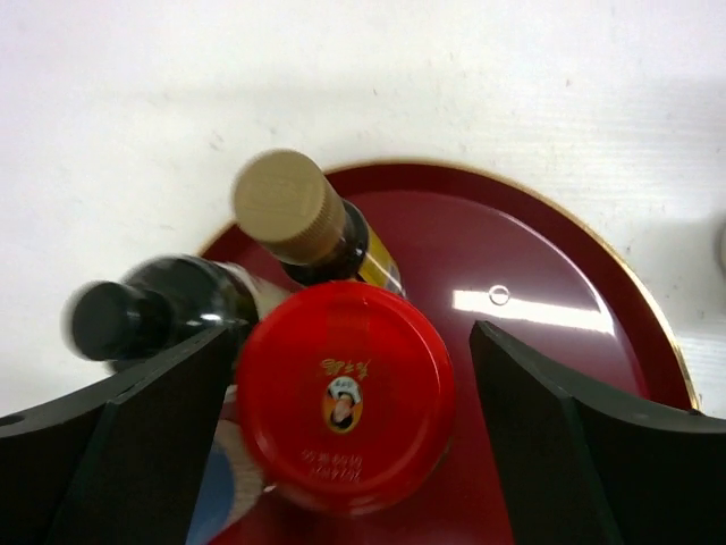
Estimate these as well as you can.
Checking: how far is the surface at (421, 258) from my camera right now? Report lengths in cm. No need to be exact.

Looks like 27 cm.

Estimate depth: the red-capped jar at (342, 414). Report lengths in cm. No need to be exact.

It's 13 cm away.

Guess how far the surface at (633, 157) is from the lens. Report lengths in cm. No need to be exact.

Estimated at 26 cm.

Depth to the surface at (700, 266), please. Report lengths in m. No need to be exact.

Close to 0.25 m.

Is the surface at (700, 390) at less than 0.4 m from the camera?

yes

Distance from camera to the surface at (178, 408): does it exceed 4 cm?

yes

